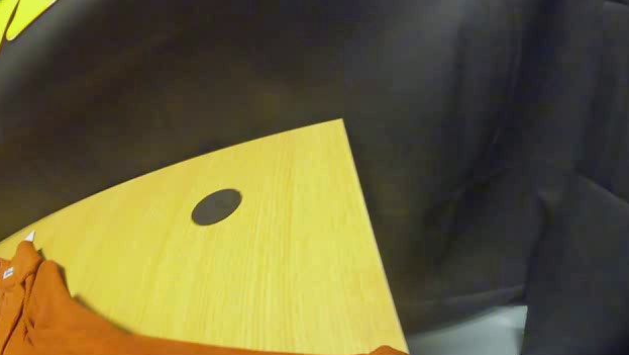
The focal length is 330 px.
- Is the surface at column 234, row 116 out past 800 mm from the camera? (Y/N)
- N
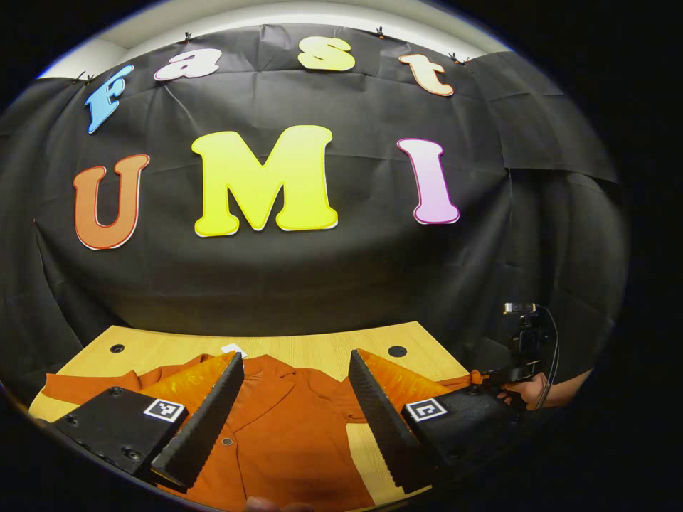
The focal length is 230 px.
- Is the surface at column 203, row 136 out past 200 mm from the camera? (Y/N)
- Y
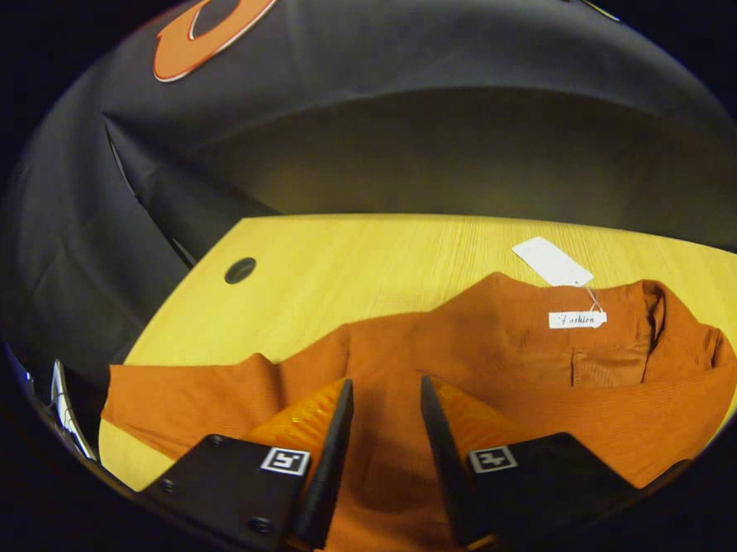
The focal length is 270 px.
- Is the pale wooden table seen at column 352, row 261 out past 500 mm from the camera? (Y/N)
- N
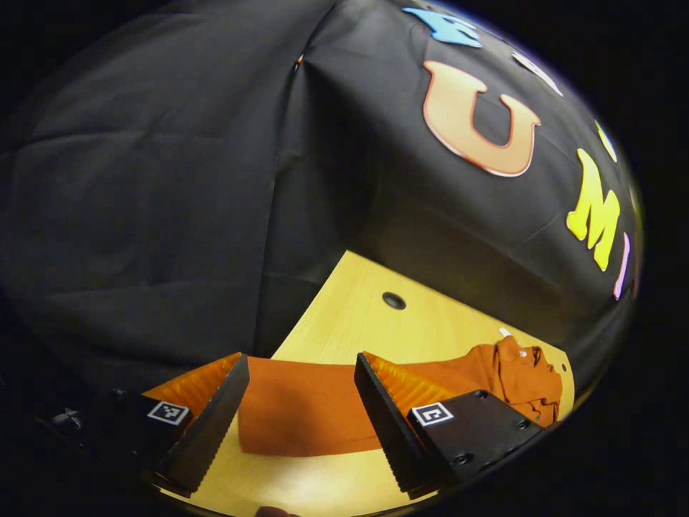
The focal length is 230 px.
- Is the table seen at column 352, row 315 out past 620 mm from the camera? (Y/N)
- N
